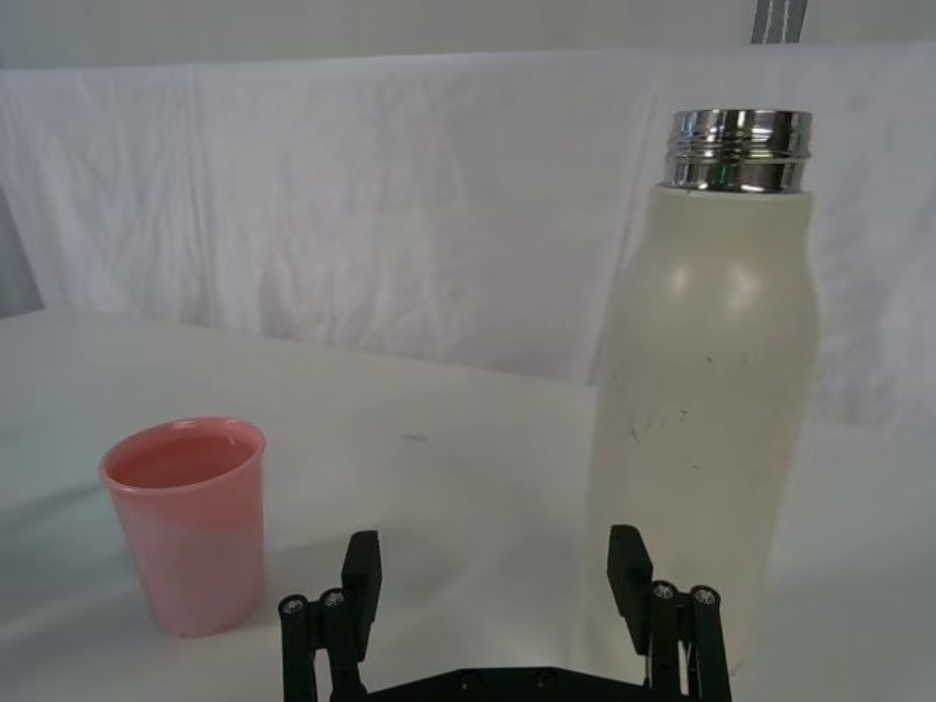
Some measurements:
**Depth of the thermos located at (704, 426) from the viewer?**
17.5 centimetres.

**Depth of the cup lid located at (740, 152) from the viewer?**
16.4 centimetres.

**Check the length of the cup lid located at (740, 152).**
3.9 centimetres.

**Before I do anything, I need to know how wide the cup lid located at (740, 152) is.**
2.3 centimetres.

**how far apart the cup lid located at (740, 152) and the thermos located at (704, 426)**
8.1 centimetres.

